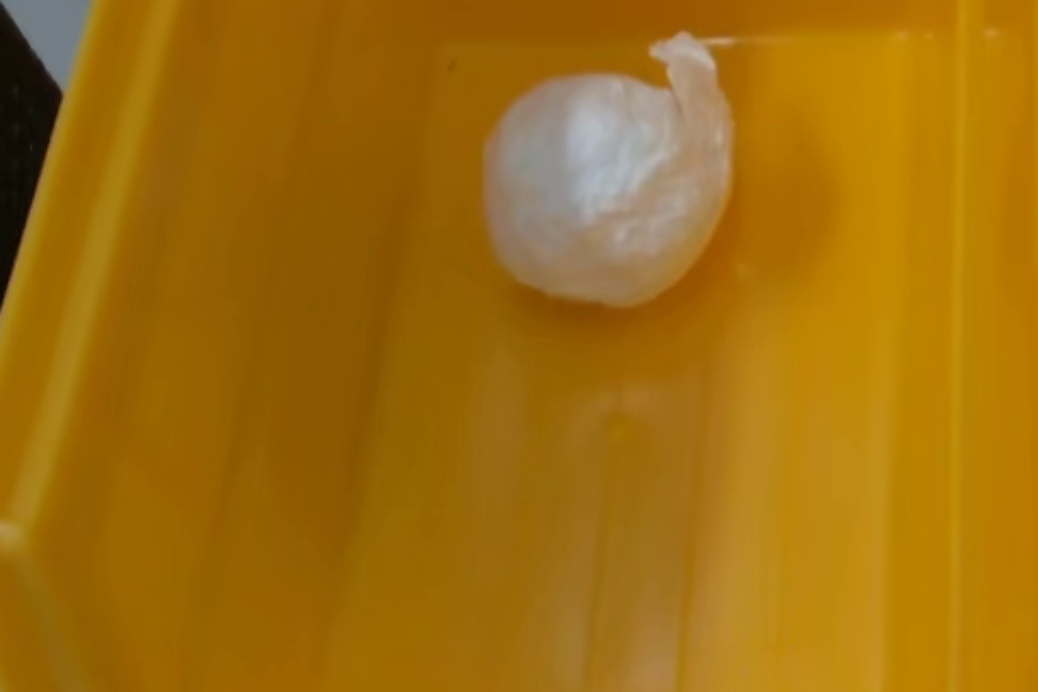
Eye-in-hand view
3D dist the bin near column 409, row 593 to the paper ball near column 606, row 165 ... 9 cm.
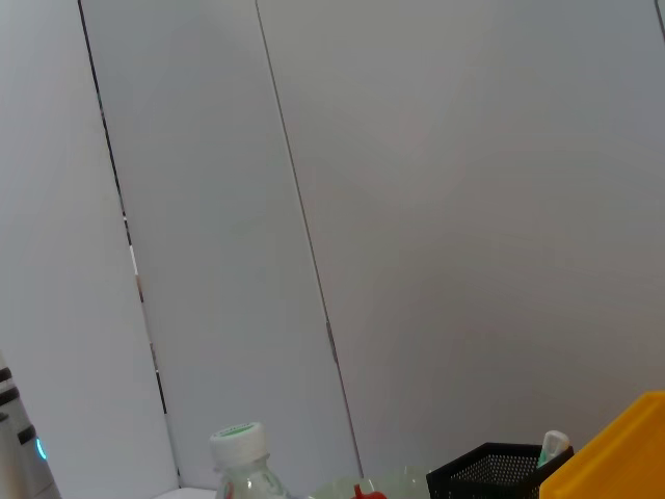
3D dist the yellow bin near column 621, row 463 to the bottle cap near column 236, row 446 ... 23 cm.
